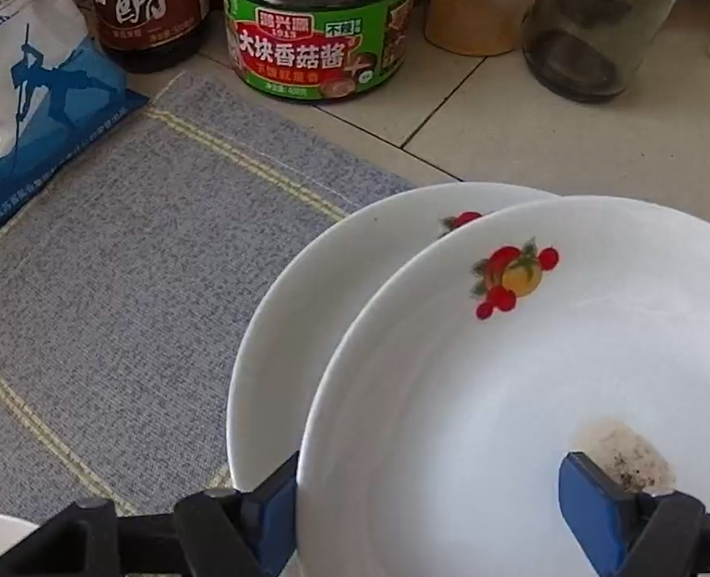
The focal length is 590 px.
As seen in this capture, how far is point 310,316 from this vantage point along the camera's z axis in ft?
0.637

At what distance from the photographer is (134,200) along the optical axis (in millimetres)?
254

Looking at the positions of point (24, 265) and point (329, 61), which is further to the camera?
point (329, 61)

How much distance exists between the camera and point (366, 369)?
14.3 centimetres

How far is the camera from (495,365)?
160 mm

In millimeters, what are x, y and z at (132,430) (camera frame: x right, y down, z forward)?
(-84, 51, 203)

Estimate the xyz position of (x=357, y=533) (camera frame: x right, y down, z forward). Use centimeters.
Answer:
(-0.1, 5.9, 13.3)

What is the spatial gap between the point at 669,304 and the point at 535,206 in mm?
54

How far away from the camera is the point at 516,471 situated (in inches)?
5.92

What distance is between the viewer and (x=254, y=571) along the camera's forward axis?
74mm

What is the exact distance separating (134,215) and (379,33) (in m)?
0.139

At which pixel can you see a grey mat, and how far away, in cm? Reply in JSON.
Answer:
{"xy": [80, 284], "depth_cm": 23.2}

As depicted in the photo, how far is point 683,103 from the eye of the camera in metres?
0.312

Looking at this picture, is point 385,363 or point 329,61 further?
point 329,61

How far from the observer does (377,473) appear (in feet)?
0.464

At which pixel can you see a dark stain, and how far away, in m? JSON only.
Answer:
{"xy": [637, 458], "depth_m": 0.153}

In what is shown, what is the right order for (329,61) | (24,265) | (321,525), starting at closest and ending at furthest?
(321,525)
(24,265)
(329,61)

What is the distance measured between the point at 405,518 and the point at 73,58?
0.247 metres

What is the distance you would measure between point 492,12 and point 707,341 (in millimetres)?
218
